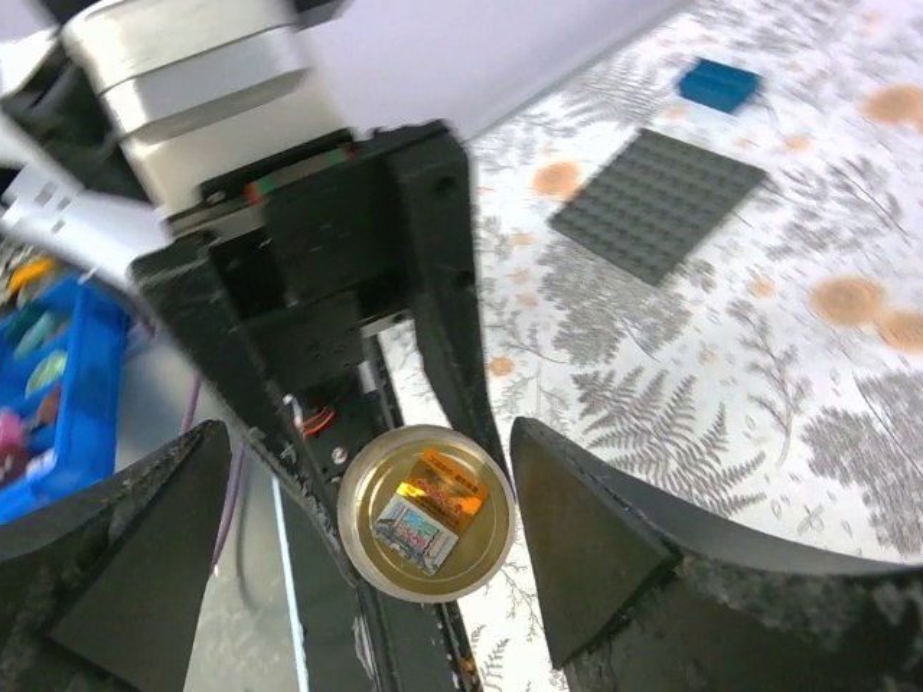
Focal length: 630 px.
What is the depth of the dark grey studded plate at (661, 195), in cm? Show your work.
Actual size ≈ 12.9 cm
Edges: (600, 256), (706, 150)
Size in the image = √((706 - 600)² + (256 - 150)²) = 150 px
Distance from the camera = focal length × actual size / size in the image = 630 × 12.9 / 150 = 54.2 cm
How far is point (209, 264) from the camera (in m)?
0.164
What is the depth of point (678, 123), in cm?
57.7
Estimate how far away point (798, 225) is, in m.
0.469
